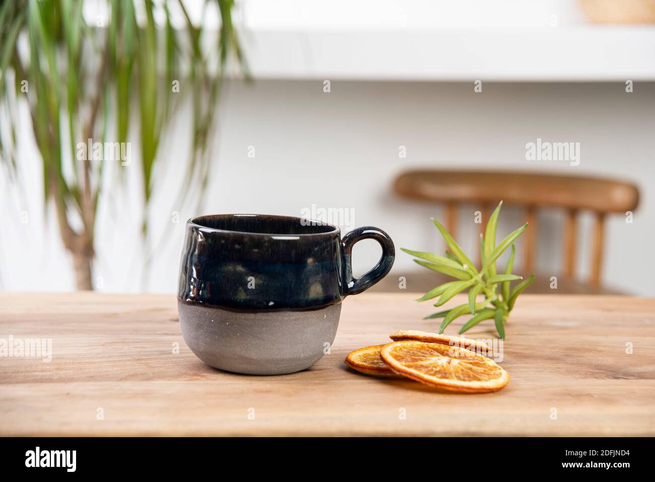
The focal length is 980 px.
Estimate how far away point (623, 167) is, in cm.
154.6
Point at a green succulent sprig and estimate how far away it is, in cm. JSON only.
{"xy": [475, 278], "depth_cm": 65.6}
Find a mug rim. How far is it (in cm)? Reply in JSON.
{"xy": [209, 228], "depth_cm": 52.5}
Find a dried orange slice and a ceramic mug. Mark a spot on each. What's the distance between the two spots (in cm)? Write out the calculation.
Dried orange slice: at (444, 366), depth ≈ 53.7 cm
Ceramic mug: at (268, 289), depth ≈ 51.7 cm
Offset across the image ≈ 10.4 cm
Depth offset = 53.7 - 51.7 = 2.0 cm
Distance = √(offset across the image² + depth offset²) = √(10.4² + 2.0²) = 10.6 cm
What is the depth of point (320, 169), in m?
1.536
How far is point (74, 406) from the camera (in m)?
0.489
